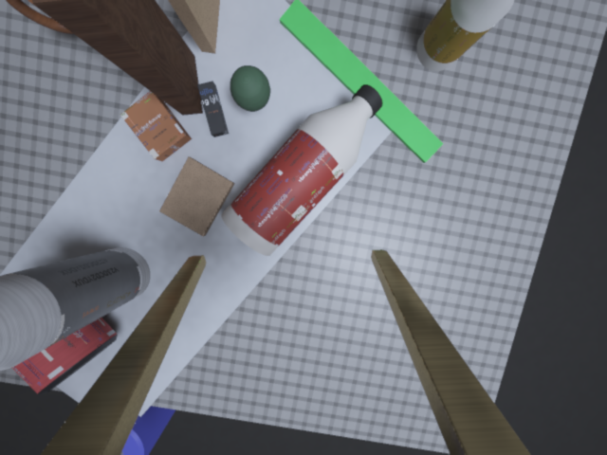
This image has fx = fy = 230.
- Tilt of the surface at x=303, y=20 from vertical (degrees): 90
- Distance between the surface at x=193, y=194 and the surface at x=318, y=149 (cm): 15.9
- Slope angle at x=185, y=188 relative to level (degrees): 0
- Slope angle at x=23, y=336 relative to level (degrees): 60
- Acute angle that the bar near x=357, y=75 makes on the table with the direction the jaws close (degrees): 44
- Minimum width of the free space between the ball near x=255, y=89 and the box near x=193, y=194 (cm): 7.7
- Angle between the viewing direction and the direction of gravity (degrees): 6
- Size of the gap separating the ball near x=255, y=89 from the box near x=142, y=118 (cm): 6.7
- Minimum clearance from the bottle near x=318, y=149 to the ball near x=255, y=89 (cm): 4.7
